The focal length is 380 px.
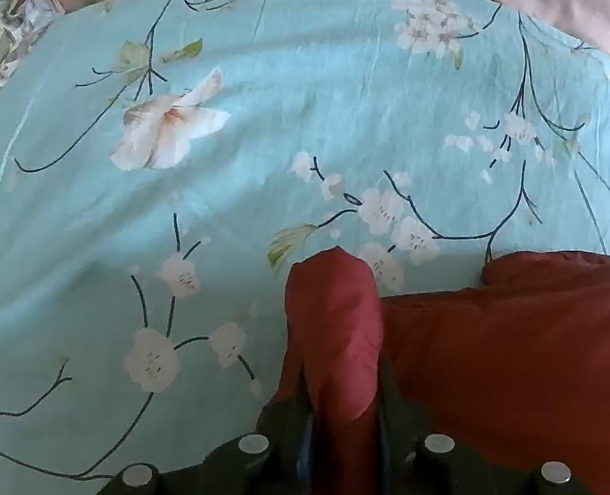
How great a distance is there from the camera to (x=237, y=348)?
0.528 ft

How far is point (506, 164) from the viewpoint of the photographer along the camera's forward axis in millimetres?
207

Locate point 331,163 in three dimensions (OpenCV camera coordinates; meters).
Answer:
(0.014, -0.045, 0.204)

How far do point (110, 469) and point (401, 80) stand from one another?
0.254 metres

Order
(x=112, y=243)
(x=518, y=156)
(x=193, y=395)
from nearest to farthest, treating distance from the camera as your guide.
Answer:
1. (x=193, y=395)
2. (x=112, y=243)
3. (x=518, y=156)

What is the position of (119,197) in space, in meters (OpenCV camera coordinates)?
(-0.099, -0.027, 0.188)

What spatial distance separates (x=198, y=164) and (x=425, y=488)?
0.181 meters

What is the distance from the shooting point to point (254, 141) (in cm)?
20.2

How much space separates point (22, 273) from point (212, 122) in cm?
13.6

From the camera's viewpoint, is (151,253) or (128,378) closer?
(128,378)

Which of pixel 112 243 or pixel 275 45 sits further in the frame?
pixel 275 45

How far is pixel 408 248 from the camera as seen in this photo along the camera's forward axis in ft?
0.615

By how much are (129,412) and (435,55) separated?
0.258 meters

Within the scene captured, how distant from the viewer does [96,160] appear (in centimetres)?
19.5

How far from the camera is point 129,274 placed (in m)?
0.174

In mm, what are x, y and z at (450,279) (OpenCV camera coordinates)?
(72, 15, 181)

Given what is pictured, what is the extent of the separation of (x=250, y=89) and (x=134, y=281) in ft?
0.406

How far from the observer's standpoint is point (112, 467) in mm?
132

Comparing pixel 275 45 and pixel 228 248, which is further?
pixel 275 45

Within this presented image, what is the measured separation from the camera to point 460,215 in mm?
196

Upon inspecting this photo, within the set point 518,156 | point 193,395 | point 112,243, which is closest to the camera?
point 193,395

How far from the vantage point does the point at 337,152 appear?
0.675ft

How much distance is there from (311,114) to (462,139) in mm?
90
